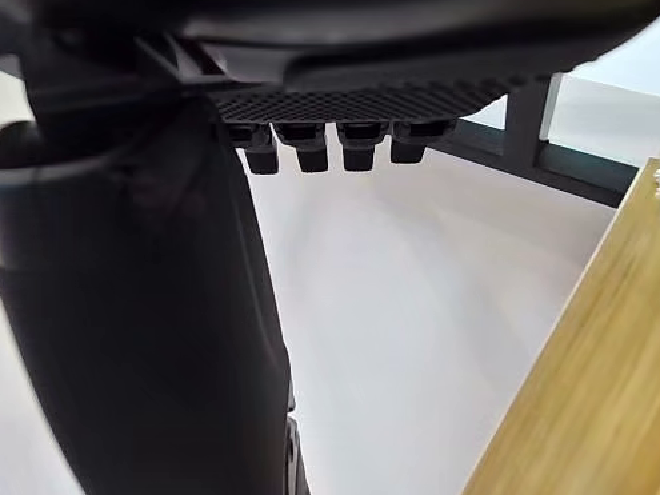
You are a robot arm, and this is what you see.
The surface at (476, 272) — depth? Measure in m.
Approximately 0.28 m
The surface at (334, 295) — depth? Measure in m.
Approximately 0.31 m
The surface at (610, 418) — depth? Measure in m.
Approximately 0.18 m
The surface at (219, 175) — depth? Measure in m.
Approximately 0.06 m
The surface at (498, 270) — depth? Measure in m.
Approximately 0.28 m
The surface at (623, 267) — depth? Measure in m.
Approximately 0.20 m
